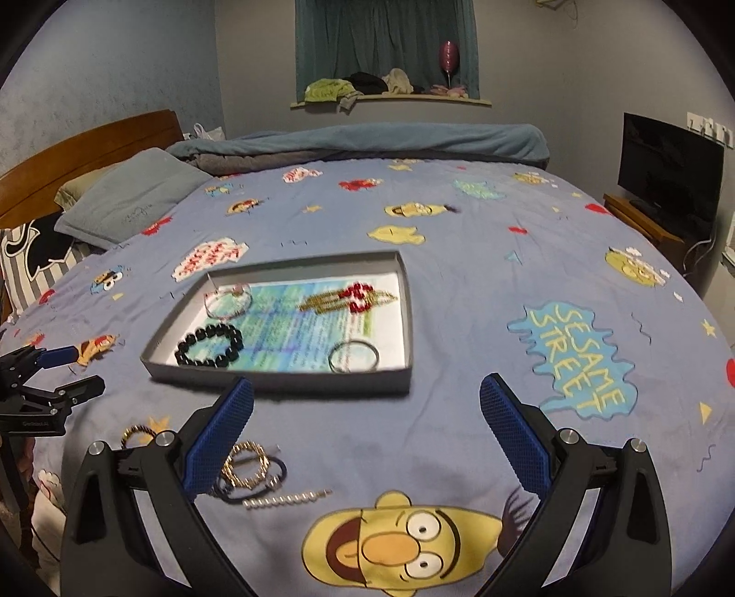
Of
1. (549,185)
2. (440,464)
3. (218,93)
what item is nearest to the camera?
(440,464)

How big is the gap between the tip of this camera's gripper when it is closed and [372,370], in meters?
0.083

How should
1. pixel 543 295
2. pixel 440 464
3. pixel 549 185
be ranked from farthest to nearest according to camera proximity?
pixel 549 185 > pixel 543 295 > pixel 440 464

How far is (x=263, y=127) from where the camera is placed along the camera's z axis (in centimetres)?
199.1

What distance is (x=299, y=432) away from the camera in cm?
20.4

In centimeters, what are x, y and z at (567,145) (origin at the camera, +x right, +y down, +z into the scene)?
(178.8, -136.3, 171.8)

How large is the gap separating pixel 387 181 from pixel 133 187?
3.188 feet

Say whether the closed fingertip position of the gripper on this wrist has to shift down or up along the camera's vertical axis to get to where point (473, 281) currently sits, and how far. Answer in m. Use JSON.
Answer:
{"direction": "up", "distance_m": 0.062}

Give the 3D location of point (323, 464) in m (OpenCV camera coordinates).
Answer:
(-0.029, 0.120, 0.181)

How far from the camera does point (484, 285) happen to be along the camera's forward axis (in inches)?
13.24

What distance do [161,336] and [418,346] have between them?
30.5cm

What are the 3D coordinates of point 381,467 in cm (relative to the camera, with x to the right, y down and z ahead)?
(1.3, 11.8, 17.5)

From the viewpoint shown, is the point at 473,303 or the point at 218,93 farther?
the point at 218,93

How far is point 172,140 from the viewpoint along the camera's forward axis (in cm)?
127.8

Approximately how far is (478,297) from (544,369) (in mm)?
121

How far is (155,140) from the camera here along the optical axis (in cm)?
114.5

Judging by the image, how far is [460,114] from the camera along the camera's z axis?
5.924 feet

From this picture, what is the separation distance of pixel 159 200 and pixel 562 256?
1.208 meters

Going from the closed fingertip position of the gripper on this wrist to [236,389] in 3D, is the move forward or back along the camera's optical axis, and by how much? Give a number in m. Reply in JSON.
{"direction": "back", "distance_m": 0.035}

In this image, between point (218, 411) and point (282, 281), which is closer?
point (218, 411)

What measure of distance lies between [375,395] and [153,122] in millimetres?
1949

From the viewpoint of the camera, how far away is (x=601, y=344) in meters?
0.230

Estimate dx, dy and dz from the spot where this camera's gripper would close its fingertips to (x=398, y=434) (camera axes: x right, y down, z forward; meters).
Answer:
(0.026, 0.064, 0.066)

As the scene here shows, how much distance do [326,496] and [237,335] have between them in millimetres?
205

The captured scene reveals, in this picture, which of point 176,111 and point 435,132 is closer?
point 435,132

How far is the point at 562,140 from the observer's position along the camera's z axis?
5.588 ft

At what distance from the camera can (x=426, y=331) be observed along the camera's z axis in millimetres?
284
